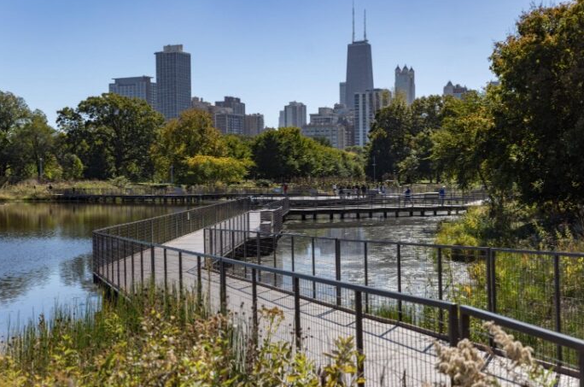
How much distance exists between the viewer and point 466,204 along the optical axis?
57940 mm

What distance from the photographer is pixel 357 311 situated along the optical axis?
5.34 m

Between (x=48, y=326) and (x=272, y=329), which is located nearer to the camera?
(x=272, y=329)

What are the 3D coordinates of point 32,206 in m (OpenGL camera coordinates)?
(-28.04, -1.39, -72.47)

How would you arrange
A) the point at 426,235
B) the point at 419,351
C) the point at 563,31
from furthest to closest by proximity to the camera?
the point at 426,235 > the point at 563,31 > the point at 419,351

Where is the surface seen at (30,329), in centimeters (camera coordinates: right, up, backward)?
(-381, -198, -976)

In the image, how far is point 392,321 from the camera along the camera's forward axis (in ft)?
20.7

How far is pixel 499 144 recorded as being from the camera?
2912cm

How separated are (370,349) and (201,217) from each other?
86.1ft

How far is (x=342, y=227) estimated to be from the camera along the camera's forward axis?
4569cm

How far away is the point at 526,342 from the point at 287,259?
18447mm

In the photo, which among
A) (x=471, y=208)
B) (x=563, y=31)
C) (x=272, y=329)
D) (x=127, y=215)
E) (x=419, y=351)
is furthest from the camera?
(x=127, y=215)

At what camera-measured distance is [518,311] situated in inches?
353

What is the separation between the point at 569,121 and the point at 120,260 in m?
17.6

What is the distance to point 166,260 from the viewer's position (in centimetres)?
1278

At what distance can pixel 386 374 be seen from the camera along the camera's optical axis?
18.4 ft

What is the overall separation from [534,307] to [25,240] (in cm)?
3102

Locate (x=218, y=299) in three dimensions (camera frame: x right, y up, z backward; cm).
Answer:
(-113, -163, -1030)

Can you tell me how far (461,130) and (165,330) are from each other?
3579cm

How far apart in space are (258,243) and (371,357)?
11.3 metres

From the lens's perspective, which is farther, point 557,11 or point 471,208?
point 471,208

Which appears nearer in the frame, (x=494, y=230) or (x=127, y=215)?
(x=494, y=230)

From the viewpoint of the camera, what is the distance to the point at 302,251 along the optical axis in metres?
30.3
